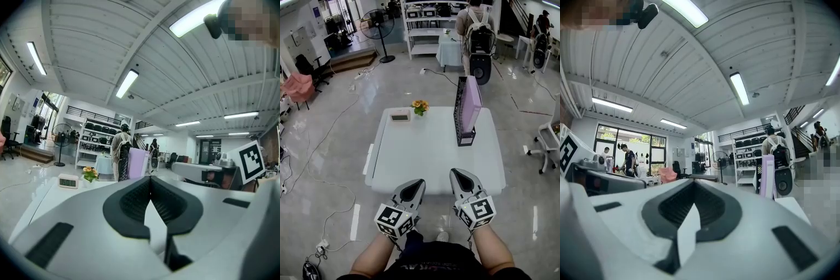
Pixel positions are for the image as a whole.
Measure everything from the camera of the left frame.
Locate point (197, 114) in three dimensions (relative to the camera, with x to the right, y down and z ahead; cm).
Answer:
(248.6, -110.6, 296.9)

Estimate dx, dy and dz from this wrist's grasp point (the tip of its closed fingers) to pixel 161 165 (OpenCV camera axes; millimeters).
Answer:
(1384, 1688, 5094)

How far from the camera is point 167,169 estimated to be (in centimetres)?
450.9

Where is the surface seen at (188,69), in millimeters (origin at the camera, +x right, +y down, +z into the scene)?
(1022, -1532, 1246)

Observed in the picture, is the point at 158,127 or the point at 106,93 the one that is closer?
the point at 106,93

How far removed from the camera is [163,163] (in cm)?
523.4

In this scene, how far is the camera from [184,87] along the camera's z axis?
5.956 ft

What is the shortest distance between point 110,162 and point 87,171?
1994mm

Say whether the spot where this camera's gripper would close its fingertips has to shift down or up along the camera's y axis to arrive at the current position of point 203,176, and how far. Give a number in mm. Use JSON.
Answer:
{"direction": "down", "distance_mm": 20}

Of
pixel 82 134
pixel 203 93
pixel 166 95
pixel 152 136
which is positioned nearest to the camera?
pixel 203 93

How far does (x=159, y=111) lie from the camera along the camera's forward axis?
3.170m

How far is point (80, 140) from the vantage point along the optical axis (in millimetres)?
2529

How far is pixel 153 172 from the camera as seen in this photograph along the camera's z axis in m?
3.674

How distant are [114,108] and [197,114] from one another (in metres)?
3.718

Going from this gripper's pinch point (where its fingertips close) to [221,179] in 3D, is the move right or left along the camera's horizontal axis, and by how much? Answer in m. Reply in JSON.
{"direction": "right", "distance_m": 0.124}

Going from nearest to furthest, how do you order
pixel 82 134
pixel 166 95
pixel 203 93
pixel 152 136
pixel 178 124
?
pixel 203 93 → pixel 166 95 → pixel 82 134 → pixel 178 124 → pixel 152 136

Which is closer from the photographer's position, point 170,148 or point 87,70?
point 87,70

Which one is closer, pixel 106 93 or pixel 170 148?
pixel 106 93

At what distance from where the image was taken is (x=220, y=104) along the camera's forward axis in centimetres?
186.7

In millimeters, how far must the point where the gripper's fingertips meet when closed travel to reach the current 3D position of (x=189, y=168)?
78

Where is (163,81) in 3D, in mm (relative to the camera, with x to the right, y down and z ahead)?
(577, -1541, 1806)

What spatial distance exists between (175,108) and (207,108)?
1263 mm

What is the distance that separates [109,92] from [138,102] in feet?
3.872

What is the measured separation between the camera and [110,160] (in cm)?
236.7

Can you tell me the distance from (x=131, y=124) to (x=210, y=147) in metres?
5.336

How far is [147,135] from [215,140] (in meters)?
4.906

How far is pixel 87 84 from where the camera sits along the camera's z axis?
2.259 meters
